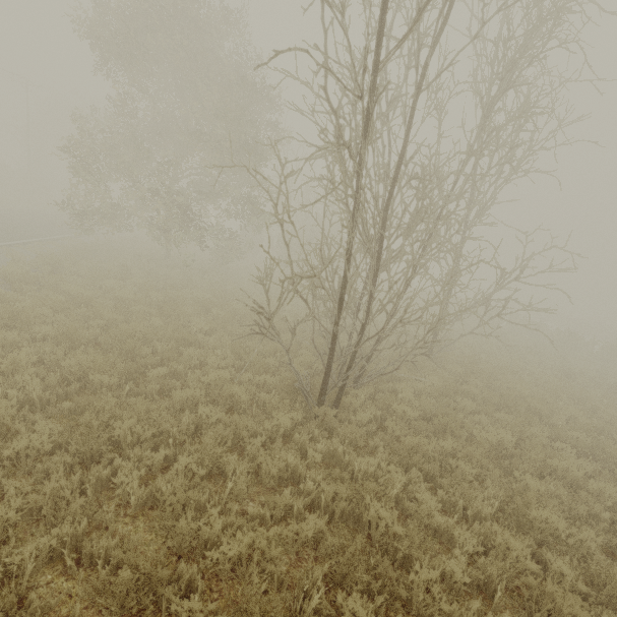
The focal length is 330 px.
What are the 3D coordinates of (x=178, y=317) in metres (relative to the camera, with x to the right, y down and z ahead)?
(-4.25, 0.31, 10.67)

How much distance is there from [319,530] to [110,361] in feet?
16.4

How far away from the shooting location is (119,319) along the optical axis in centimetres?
907

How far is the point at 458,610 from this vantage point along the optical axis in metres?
4.00

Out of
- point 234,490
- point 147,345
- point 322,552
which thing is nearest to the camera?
point 322,552

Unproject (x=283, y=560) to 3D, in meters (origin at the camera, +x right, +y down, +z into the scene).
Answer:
(-0.30, 3.00, 3.86)

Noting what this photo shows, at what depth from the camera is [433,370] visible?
1193 centimetres

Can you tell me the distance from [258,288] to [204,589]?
15.8m

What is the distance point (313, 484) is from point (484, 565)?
2533 millimetres

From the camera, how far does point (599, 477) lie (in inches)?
283

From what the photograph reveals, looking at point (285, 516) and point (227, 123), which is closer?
point (285, 516)

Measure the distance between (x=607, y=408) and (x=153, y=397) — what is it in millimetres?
15137

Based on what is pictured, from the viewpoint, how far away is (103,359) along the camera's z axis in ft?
21.1

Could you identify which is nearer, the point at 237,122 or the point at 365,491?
the point at 365,491

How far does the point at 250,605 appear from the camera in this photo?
2890 millimetres

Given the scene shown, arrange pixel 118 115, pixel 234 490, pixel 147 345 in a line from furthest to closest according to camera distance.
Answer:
pixel 118 115, pixel 147 345, pixel 234 490

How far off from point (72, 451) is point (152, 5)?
17.0 metres

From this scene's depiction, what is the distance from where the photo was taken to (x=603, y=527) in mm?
5458

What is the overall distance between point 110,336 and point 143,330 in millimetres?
893

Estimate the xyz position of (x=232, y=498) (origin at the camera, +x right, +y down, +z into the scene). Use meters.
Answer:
(-1.10, 2.75, 4.69)

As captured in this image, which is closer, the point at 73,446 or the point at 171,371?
the point at 73,446

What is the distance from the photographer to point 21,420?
5.17 m
